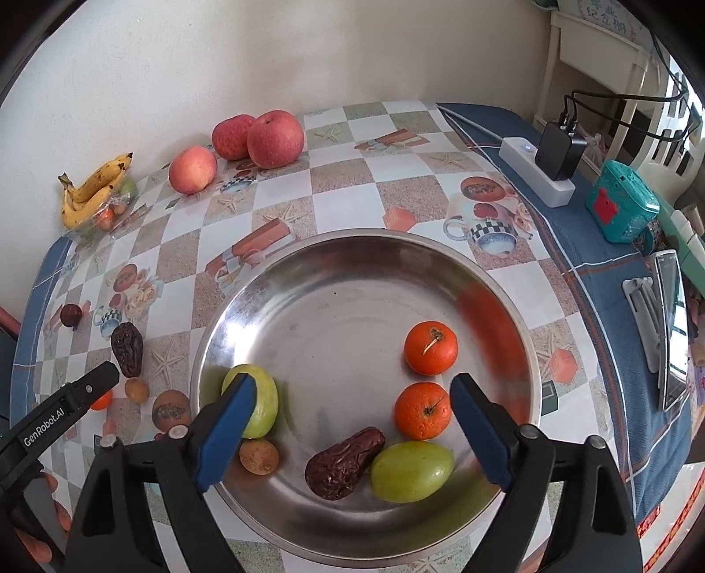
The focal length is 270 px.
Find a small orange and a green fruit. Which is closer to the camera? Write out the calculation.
Small orange: pixel (432, 343), depth ≈ 15.7 cm
Green fruit: pixel (407, 472), depth ≈ 12.3 cm
Depths: 12.3 < 15.7
Closer to the camera: green fruit
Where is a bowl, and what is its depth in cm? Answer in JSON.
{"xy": [326, 313], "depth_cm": 21.0}
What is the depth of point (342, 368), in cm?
19.0
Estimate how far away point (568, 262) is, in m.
0.20
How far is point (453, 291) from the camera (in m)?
0.19
